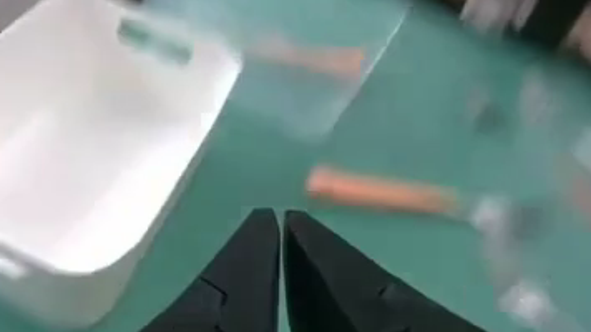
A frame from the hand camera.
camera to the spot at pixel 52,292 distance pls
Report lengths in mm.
Close to 236 millimeters.
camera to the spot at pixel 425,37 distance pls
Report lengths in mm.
Close to 579 millimeters.
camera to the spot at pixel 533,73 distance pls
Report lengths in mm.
Close to 592 millimeters.
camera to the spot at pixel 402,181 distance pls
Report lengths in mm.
Close to 432 millimeters.
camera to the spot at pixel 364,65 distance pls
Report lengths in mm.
Close to 515 millimeters.
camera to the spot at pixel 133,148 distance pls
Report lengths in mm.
Close to 363 millimeters.
